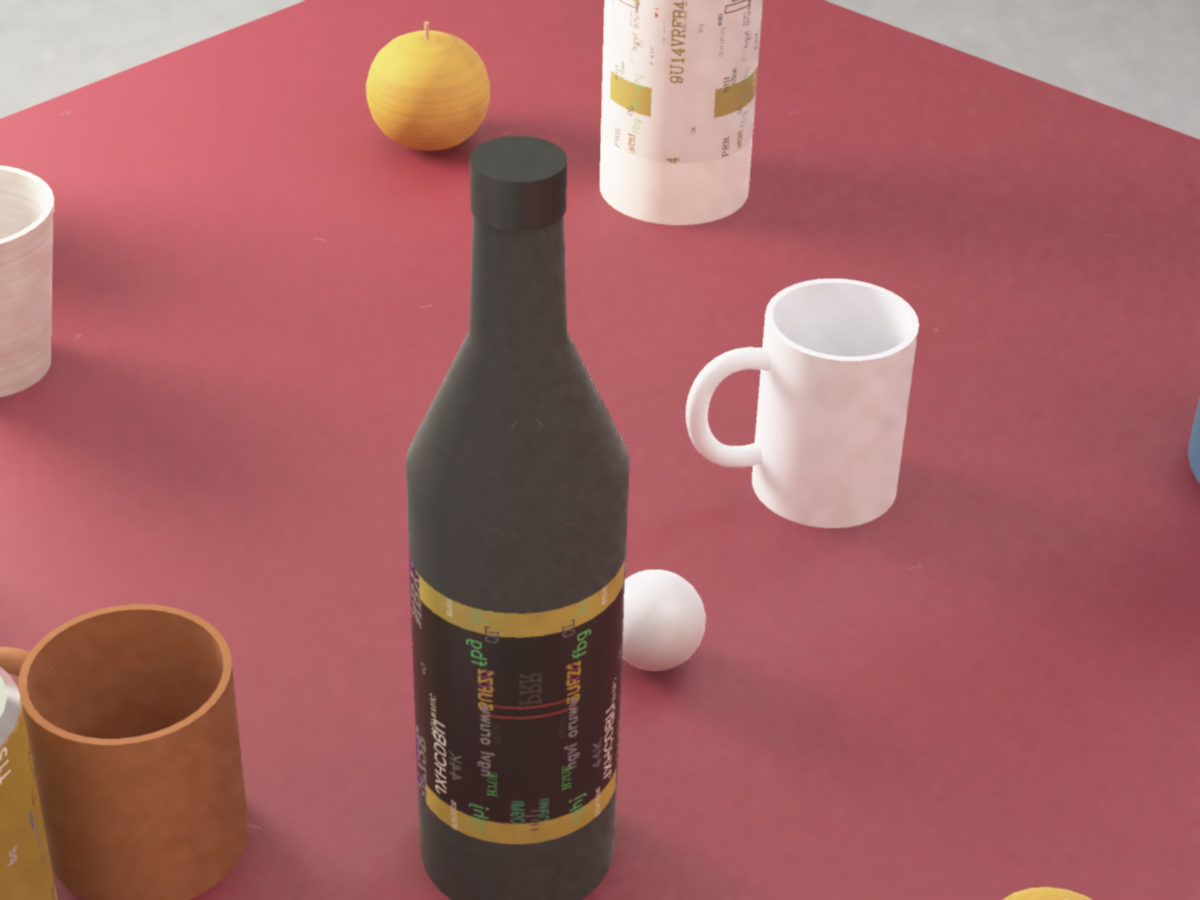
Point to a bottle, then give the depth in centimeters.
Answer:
[517, 566], 70.0 centimeters

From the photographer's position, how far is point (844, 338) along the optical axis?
101.5 centimetres

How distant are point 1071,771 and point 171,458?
1.476ft

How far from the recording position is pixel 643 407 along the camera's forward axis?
3.528ft

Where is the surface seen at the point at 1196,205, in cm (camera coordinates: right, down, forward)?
(35.3, -14.5, 125.9)

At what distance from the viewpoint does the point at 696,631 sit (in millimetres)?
896

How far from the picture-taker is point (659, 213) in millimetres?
1222

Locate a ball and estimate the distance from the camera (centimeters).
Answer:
(660,620), 88.7 centimeters

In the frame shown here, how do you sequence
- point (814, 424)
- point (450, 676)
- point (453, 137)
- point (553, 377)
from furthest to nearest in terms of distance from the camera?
point (453, 137), point (814, 424), point (450, 676), point (553, 377)

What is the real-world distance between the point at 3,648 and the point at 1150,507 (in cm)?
53.5

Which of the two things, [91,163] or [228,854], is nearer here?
[228,854]

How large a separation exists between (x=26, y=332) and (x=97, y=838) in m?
0.356

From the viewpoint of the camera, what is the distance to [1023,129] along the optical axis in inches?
52.47

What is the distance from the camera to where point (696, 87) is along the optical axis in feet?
3.855

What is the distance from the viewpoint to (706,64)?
1168mm

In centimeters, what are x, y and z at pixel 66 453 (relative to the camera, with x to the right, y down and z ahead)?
(-25.9, 0.2, 103.2)

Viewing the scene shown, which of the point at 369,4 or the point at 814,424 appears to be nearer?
the point at 814,424

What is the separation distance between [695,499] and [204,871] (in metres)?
0.318

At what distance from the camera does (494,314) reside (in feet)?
2.203
